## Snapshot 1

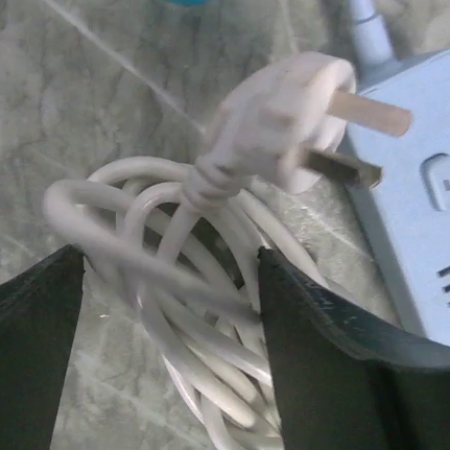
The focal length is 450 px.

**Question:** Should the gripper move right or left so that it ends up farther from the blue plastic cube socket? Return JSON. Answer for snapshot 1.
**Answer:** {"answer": "left"}

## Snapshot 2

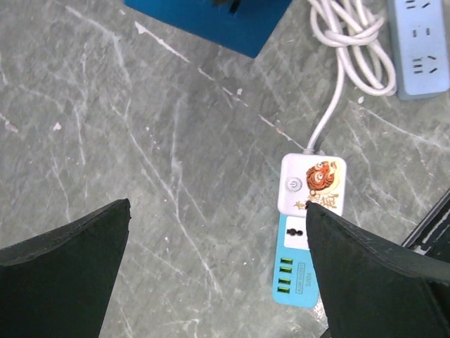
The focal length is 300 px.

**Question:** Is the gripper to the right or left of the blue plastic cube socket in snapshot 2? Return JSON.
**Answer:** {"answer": "left"}

